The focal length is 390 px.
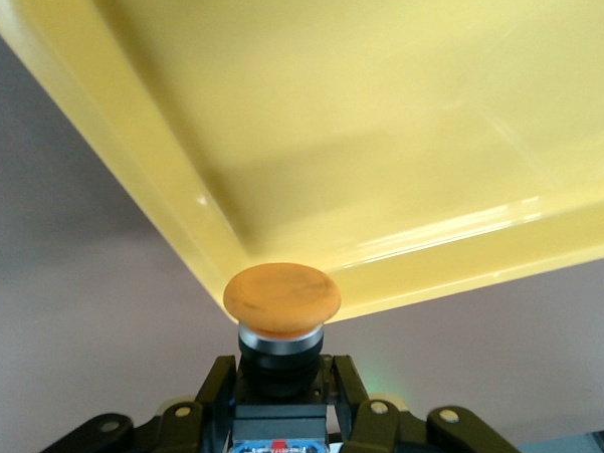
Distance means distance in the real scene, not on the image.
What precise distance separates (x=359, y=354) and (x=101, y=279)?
244 millimetres

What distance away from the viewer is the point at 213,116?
196mm

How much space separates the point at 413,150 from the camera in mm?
220

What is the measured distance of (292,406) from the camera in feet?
0.415

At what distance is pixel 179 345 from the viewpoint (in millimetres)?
343

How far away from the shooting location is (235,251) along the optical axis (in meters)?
0.255

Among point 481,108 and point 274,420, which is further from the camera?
point 481,108

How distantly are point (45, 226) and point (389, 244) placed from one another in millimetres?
221

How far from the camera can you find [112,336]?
326 mm

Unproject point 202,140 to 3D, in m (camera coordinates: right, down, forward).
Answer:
(-0.052, -0.045, 0.205)

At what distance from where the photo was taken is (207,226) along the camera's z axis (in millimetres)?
228

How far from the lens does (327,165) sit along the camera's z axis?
223mm

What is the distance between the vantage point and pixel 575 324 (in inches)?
15.03

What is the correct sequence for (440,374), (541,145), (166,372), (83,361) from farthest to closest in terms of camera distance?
(440,374), (166,372), (83,361), (541,145)

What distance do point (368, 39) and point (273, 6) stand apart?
0.044 meters

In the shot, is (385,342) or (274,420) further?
(385,342)

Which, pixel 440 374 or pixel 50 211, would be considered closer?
pixel 50 211

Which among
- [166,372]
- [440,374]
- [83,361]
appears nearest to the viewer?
[83,361]

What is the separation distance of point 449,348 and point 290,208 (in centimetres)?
25.7

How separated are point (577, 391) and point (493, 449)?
0.568 meters

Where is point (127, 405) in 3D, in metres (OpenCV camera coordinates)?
(-0.190, 0.195, 0.420)

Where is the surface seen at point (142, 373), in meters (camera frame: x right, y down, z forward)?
(-0.154, 0.141, 0.373)

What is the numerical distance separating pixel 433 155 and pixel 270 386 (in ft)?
0.522
